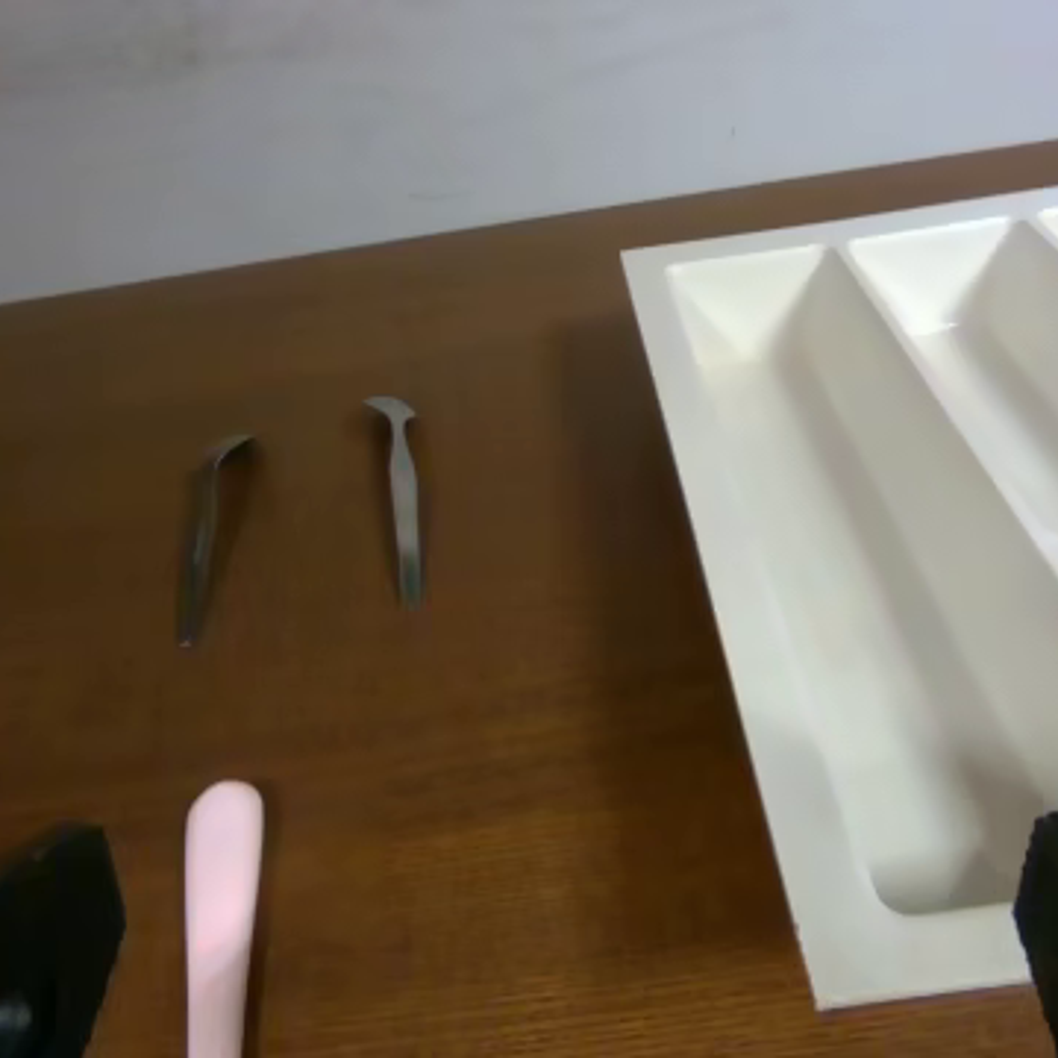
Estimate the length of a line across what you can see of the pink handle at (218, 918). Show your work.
Actual span ≈ 2.0 cm
Opposite edges: (182, 916), (255, 921)
Apparent span = √((255 - 182)² + (921 - 916)²) = 73 px
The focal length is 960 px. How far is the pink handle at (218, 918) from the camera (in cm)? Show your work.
Distance from the camera = focal length · actual span / apparent span = 960 · 2.0 / 73 = 26.3 cm
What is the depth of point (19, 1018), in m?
0.082
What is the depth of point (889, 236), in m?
0.407
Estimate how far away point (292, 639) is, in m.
0.336
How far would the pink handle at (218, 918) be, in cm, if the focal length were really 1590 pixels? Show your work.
Distance from the camera = focal length · actual span / apparent span = 1590 · 2.0 / 73 = 43.6 cm
